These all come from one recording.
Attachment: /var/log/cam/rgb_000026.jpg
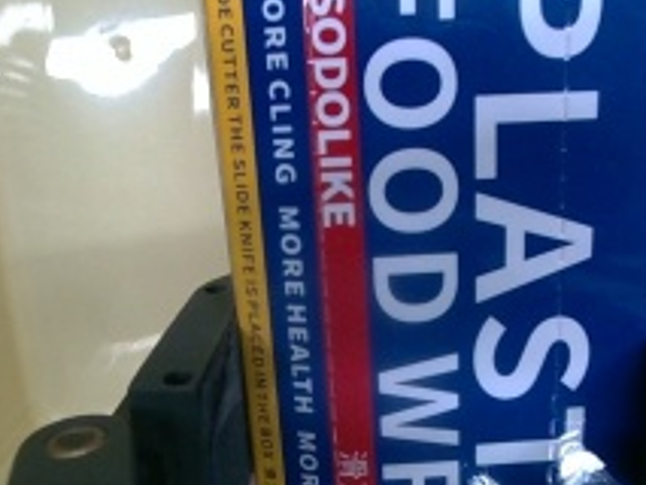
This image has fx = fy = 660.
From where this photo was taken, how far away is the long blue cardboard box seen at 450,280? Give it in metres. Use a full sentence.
The photo places the long blue cardboard box seen at 450,280 at a depth of 0.08 m.

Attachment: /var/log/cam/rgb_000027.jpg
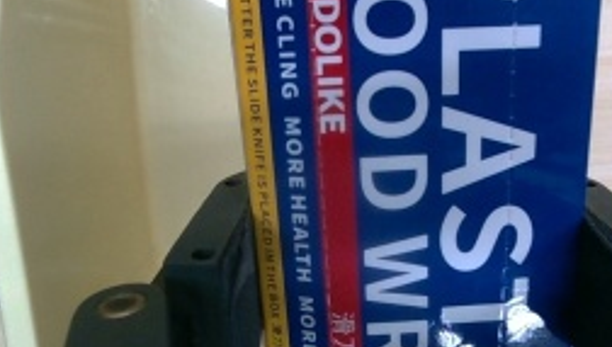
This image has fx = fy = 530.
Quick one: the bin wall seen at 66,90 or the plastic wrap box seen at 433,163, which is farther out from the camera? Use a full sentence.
Of the plastic wrap box seen at 433,163 and the bin wall seen at 66,90, the more remote from the camera is the bin wall.

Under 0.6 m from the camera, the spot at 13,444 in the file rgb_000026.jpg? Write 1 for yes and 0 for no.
1

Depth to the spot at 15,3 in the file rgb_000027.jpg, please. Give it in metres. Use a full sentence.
Along the camera's viewing axis, the spot at 15,3 in the file rgb_000027.jpg is 0.19 m out.

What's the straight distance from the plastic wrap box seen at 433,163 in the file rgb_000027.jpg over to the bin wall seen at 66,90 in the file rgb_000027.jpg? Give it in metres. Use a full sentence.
The vector from the plastic wrap box seen at 433,163 in the file rgb_000027.jpg to the bin wall seen at 66,90 in the file rgb_000027.jpg has a length of 0.19 m.

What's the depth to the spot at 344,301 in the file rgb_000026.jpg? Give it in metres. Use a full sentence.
Measured from the camera, the spot at 344,301 in the file rgb_000026.jpg is 0.08 m away.

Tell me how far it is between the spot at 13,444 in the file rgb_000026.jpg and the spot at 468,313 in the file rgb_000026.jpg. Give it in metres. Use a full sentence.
The distance separating the spot at 13,444 in the file rgb_000026.jpg and the spot at 468,313 in the file rgb_000026.jpg is roughly 0.29 m.

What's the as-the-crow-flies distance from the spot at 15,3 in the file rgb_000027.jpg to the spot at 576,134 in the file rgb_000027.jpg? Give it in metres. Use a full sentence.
A straight line from the spot at 15,3 in the file rgb_000027.jpg to the spot at 576,134 in the file rgb_000027.jpg would be 0.19 m long.

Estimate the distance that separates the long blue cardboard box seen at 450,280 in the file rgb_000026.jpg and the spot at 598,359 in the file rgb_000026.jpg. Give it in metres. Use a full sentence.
The vector from the long blue cardboard box seen at 450,280 in the file rgb_000026.jpg to the spot at 598,359 in the file rgb_000026.jpg has a length of 0.02 m.

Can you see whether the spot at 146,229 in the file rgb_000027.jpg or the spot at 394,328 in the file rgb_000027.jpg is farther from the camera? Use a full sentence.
Of the spot at 146,229 in the file rgb_000027.jpg and the spot at 394,328 in the file rgb_000027.jpg, the more remote from the camera is the spot at 146,229 in the file rgb_000027.jpg.

